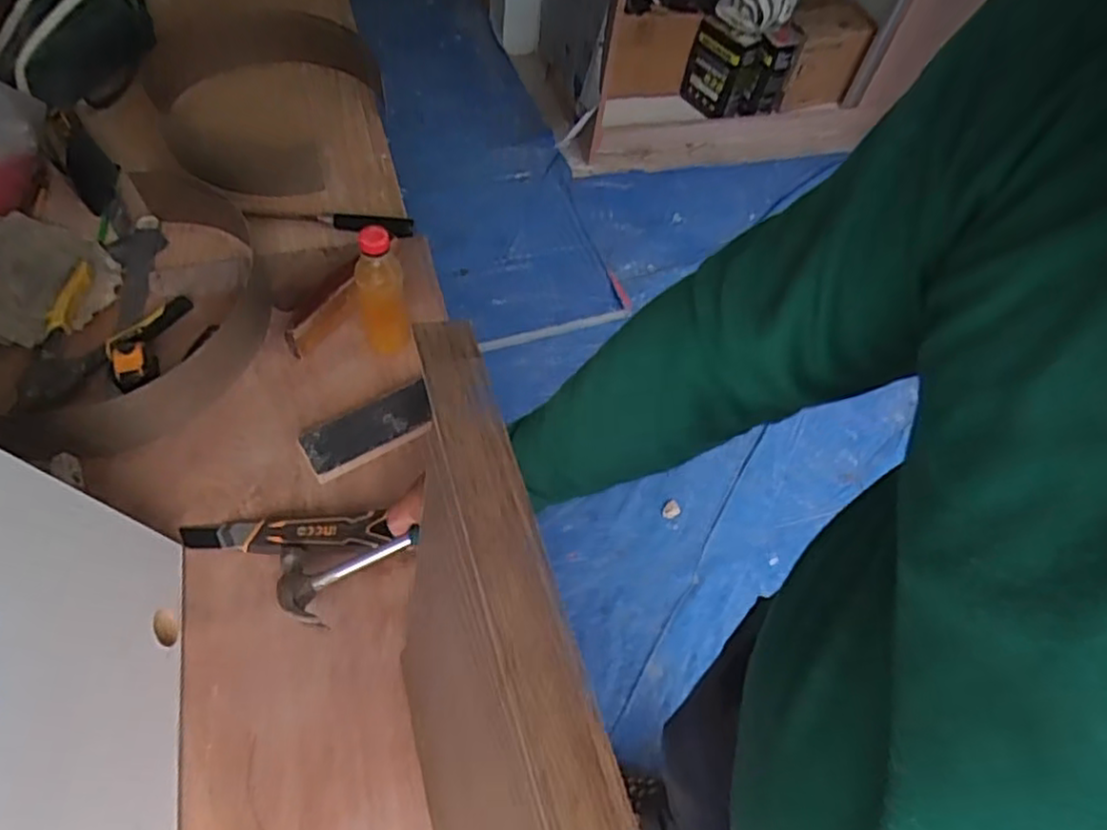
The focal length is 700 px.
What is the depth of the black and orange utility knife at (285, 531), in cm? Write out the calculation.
Edges: (181, 541), (388, 528)
Actual span across the view ≈ 21.0 cm
Span in the image = √((388 − 181)² + (541 − 528)²) = 207 px
Depth = focal length × actual span ÷ span in the image = 700 × 21.0 ÷ 207 = 71.0 cm
